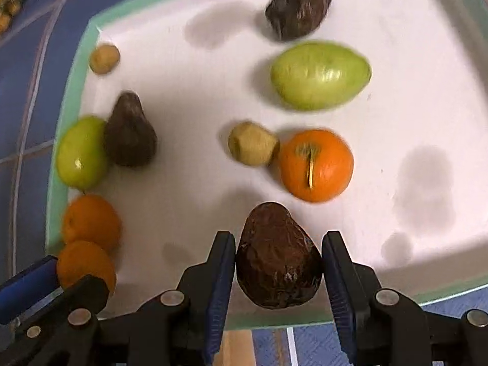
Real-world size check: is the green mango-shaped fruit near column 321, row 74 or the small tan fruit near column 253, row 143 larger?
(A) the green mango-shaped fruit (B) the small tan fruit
A

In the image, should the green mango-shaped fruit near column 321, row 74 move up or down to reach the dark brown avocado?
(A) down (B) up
A

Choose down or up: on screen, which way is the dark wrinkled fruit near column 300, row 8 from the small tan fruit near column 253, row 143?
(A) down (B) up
B

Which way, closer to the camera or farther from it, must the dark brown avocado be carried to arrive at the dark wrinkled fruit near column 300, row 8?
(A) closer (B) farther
B

